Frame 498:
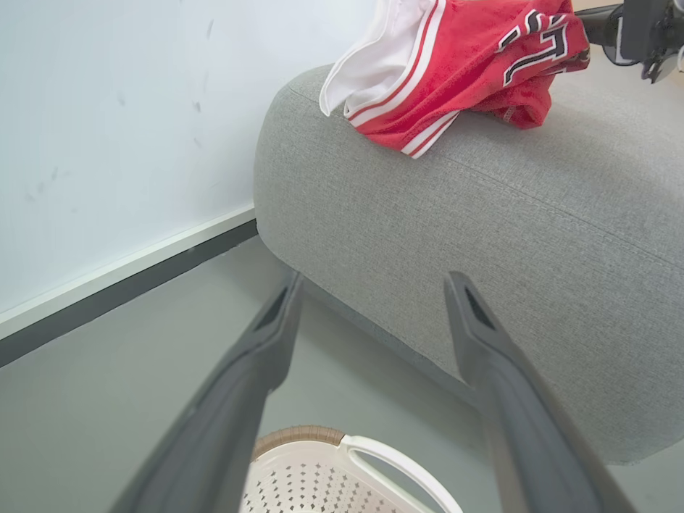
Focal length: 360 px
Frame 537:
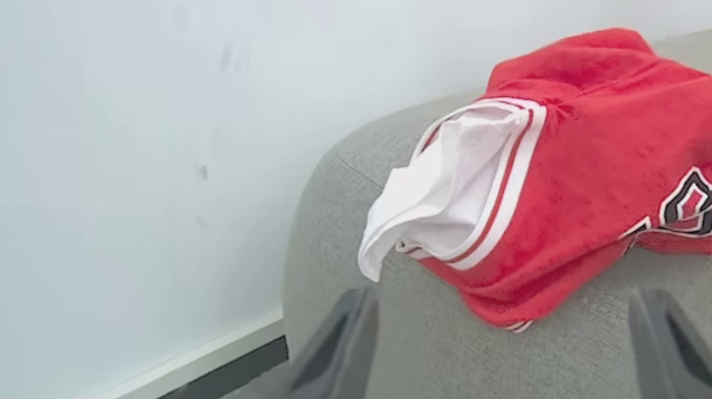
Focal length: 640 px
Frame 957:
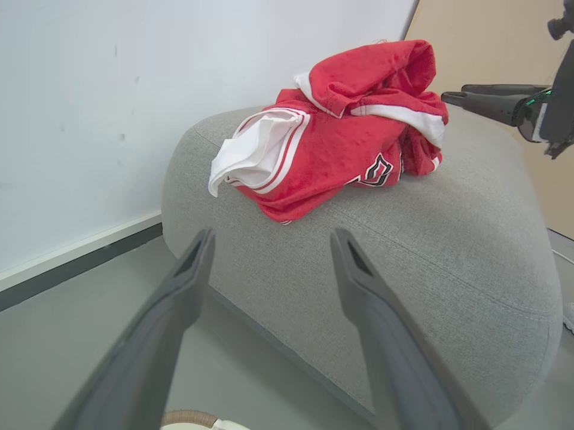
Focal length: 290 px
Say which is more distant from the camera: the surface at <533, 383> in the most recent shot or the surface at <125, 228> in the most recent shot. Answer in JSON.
{"estimate": "surface at <125, 228> in the most recent shot"}
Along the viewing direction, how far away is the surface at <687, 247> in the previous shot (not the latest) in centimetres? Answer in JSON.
{"estimate_cm": 32.9}
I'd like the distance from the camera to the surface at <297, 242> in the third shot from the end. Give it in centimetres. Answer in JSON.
{"estimate_cm": 44.2}
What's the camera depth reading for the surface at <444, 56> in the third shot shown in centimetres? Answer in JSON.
{"estimate_cm": 126.4}
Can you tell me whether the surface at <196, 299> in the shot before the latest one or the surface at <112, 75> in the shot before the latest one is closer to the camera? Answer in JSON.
{"estimate": "surface at <112, 75> in the shot before the latest one"}
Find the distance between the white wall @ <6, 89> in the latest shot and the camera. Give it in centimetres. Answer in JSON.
{"estimate_cm": 31.8}
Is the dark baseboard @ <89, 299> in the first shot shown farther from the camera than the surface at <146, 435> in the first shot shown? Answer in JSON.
{"estimate": true}
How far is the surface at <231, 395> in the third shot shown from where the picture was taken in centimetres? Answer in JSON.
{"estimate_cm": 42.1}
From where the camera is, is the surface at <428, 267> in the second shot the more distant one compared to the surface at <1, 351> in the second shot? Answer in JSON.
{"estimate": false}
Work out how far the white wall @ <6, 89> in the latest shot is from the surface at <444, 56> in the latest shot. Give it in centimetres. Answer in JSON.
{"estimate_cm": 148.2}
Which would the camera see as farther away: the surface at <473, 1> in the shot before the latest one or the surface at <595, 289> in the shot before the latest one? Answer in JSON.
{"estimate": "surface at <473, 1> in the shot before the latest one"}
